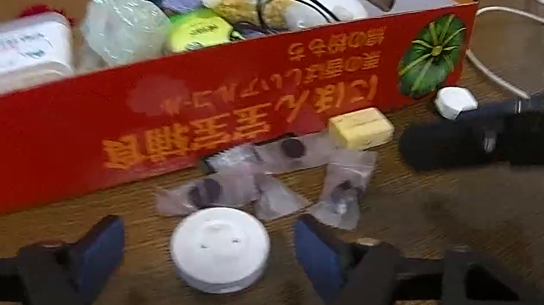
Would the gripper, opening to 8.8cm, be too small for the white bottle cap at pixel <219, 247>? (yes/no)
No.
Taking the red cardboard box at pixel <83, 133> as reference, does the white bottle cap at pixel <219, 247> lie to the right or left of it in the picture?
Right.
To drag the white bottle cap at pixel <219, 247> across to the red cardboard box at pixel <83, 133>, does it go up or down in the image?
Up.
